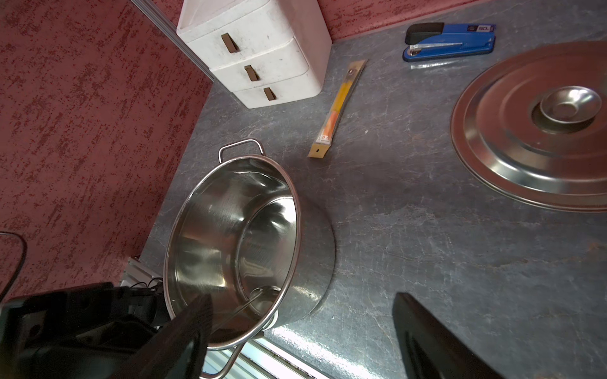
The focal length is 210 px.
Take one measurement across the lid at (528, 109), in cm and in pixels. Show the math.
True size ≈ 24.7 cm
Endpoints: (528, 51), (528, 203)
Size in pixels = 203 - 51 = 152 px
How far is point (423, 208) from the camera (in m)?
0.359
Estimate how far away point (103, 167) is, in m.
0.634
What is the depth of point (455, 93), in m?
0.400
